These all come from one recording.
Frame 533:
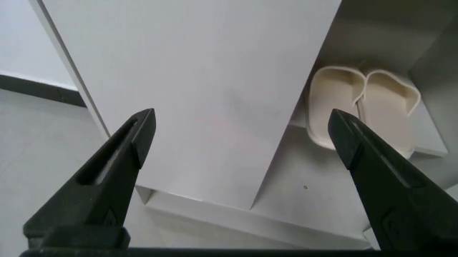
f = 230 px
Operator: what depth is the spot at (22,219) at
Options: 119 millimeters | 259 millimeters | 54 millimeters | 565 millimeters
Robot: 565 millimeters
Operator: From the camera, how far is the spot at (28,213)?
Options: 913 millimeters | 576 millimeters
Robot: 576 millimeters
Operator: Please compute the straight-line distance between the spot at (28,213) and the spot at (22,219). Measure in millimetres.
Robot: 16 millimeters
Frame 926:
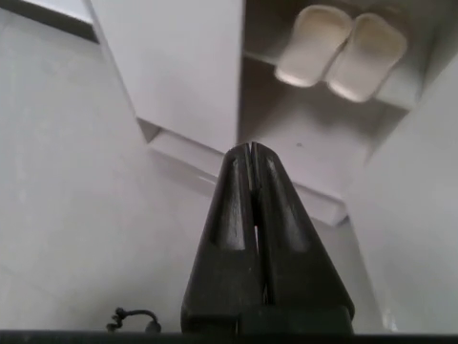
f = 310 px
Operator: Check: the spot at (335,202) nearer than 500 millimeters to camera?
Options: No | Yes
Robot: No
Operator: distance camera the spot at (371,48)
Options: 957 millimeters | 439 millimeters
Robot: 439 millimeters
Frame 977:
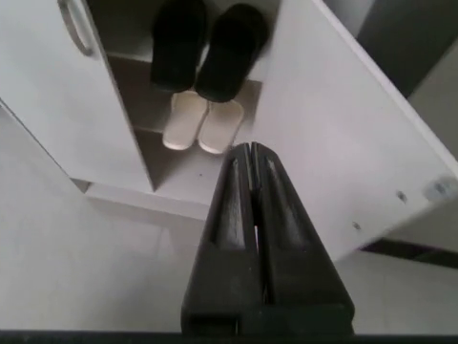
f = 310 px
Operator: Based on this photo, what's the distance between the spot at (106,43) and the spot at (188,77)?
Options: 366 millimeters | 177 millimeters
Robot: 177 millimeters
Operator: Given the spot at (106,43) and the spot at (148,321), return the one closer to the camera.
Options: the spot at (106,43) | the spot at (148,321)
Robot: the spot at (106,43)
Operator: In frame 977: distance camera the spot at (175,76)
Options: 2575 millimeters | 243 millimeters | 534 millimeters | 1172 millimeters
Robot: 534 millimeters
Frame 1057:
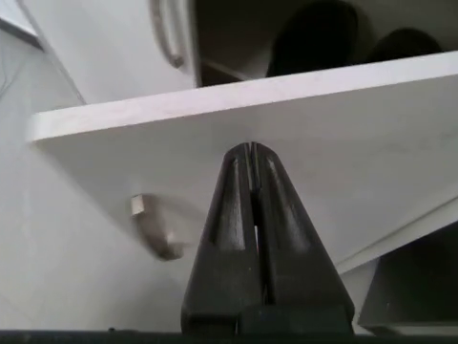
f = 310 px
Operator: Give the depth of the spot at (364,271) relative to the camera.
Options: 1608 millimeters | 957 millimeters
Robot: 957 millimeters
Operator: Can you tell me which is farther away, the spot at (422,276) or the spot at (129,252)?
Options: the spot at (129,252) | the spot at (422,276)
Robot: the spot at (129,252)
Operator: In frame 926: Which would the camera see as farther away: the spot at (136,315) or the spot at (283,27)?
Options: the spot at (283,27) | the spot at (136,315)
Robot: the spot at (136,315)
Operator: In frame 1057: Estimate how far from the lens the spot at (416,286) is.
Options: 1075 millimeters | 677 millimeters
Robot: 677 millimeters
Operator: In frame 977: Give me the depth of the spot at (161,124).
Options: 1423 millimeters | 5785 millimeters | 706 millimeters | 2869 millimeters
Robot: 706 millimeters
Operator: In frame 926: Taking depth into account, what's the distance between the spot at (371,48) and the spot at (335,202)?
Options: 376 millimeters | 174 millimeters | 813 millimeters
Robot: 376 millimeters
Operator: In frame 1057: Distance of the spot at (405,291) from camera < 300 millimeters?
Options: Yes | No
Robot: No
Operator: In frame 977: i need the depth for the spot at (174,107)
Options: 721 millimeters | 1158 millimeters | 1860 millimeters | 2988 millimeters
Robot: 721 millimeters
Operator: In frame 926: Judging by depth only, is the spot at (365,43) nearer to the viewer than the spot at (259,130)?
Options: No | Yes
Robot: Yes
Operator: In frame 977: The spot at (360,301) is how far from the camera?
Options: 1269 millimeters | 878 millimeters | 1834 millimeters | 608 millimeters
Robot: 878 millimeters
